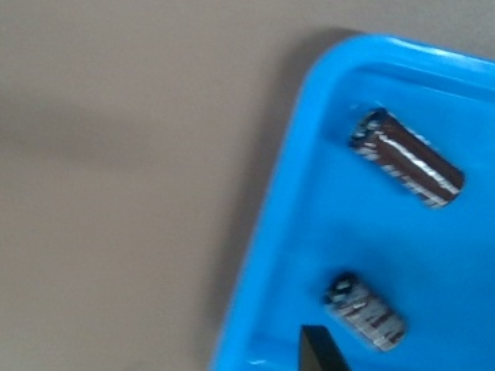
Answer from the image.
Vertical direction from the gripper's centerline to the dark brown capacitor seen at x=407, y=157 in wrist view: up
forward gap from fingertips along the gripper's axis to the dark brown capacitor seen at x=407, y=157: 13cm
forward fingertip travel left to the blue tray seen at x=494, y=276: 17cm
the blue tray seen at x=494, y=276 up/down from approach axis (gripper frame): down by 3cm
